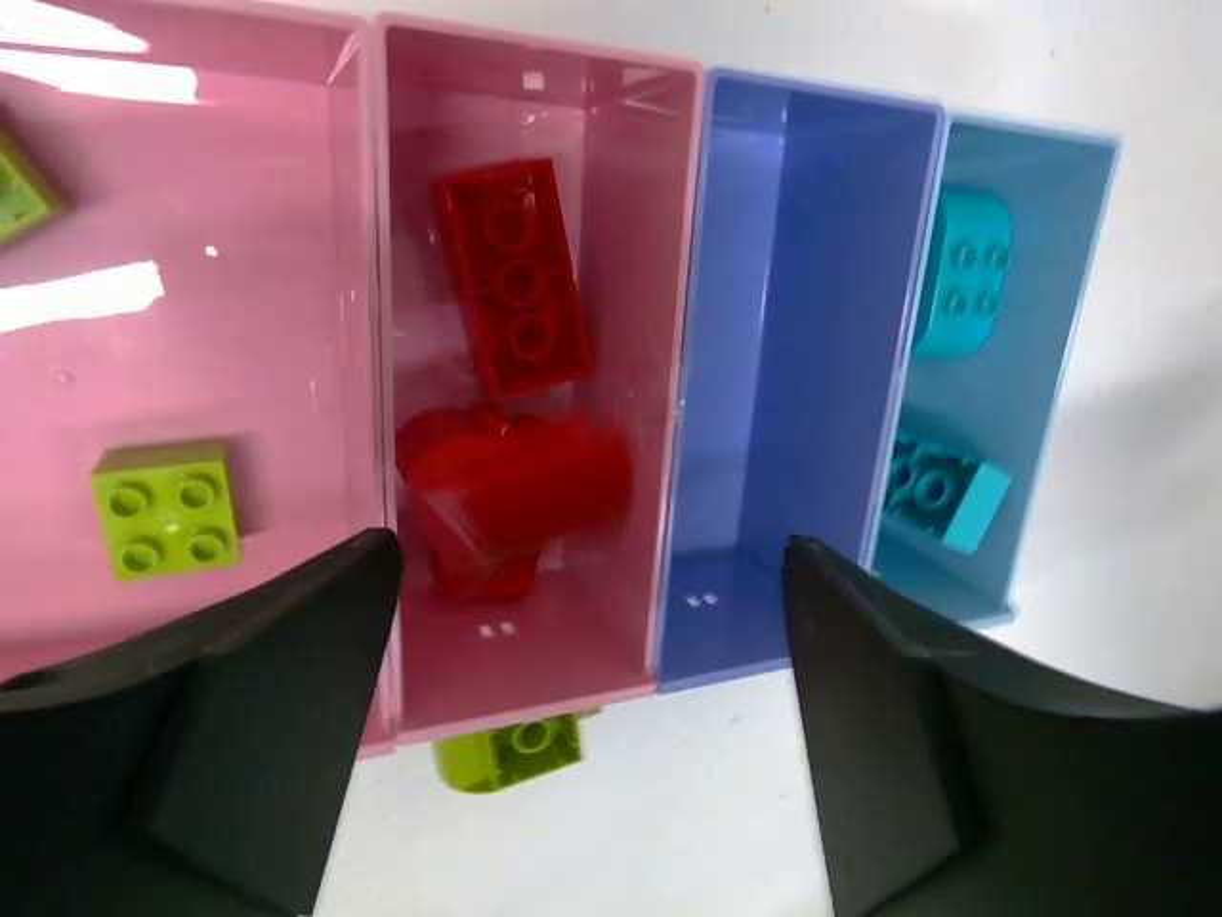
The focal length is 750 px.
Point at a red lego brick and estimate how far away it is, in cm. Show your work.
Location: (503, 220)
Edge pixels: (490, 166), (538, 392)
Size in pixels = √((538 − 490)² + (392 − 166)²) = 231 px
True size ≈ 6.4 cm
Distance = focal length × true size / size in pixels = 750 × 6.4 / 231 = 20.8 cm
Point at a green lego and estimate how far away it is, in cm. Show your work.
Location: (163, 497)
Edge pixels: (155, 446), (175, 572)
Size in pixels = √((175 − 155)² + (572 − 446)²) = 128 px
True size ≈ 3.5 cm
Distance = focal length × true size / size in pixels = 750 × 3.5 / 128 = 20.5 cm
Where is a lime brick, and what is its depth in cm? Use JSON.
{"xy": [31, 201], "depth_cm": 17.2}
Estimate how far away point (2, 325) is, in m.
0.191
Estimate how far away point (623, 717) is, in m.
0.314
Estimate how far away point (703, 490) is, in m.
0.291
